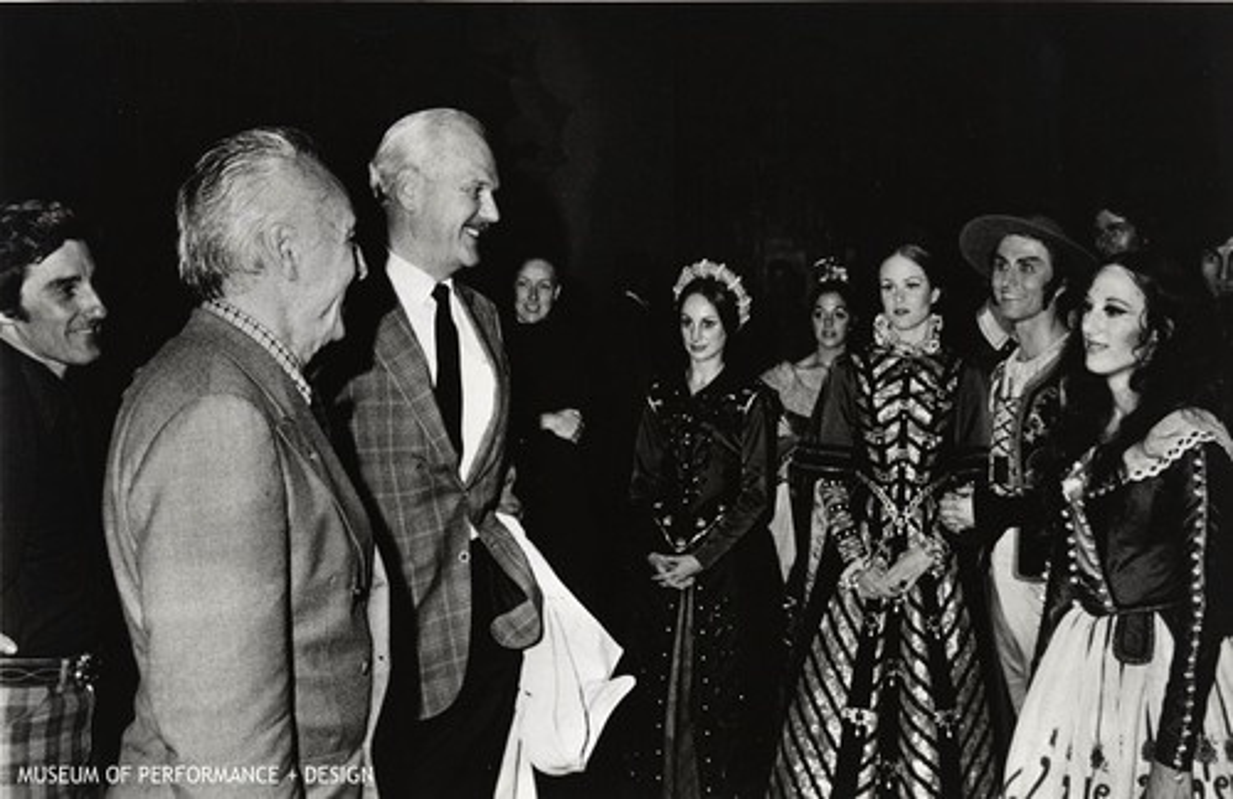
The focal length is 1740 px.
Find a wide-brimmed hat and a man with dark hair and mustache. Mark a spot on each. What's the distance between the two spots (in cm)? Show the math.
Wide-brimmed hat: pixel (1027, 228), depth ≈ 384.7 cm
Man with dark hair and mustache: pixel (1017, 422), depth ≈ 376.5 cm
Gap in the image plane ≈ 43.3 cm
Depth gap = 384.7 - 376.5 = 8.2 cm
Distance = sqrt(gap in the image plane^2 + depth gap^2) = sqrt(43.3^2 + 8.2^2) = 44.1 cm
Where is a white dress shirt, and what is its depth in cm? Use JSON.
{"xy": [469, 348], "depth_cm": 331.1}
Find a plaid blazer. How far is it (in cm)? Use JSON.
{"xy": [427, 491], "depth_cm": 317.6}
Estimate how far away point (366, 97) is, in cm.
358.6
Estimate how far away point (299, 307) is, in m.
2.547
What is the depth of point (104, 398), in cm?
339.7
